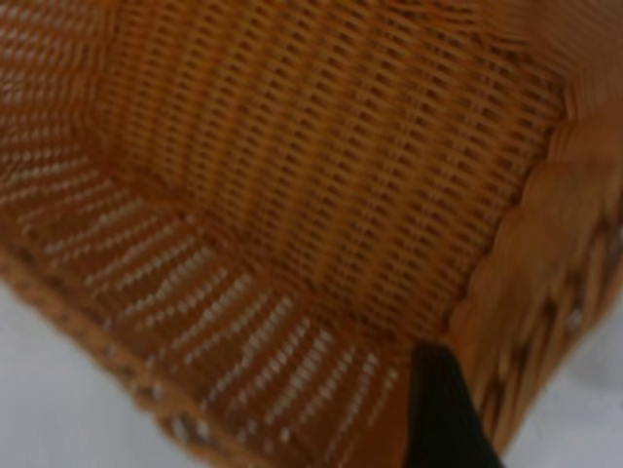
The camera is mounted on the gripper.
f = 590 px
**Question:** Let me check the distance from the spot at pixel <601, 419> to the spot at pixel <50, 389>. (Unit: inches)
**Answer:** About 11.7 inches apart.

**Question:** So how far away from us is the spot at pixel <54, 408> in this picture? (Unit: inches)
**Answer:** About 14.1 inches.

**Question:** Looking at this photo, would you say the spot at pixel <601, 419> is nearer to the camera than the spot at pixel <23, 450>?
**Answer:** yes

